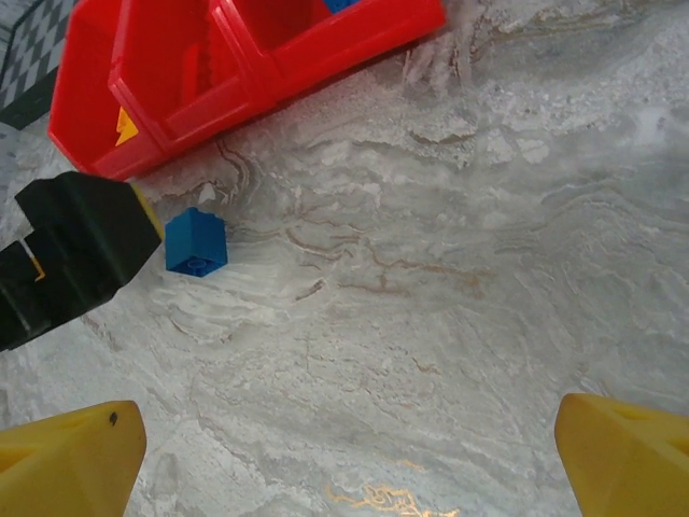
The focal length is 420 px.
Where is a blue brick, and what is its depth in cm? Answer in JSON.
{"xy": [195, 236], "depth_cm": 29.9}
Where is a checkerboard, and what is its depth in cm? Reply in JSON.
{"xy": [37, 40], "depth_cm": 61.3}
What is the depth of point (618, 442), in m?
0.074
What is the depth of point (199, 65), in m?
0.349
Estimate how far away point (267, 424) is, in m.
0.262
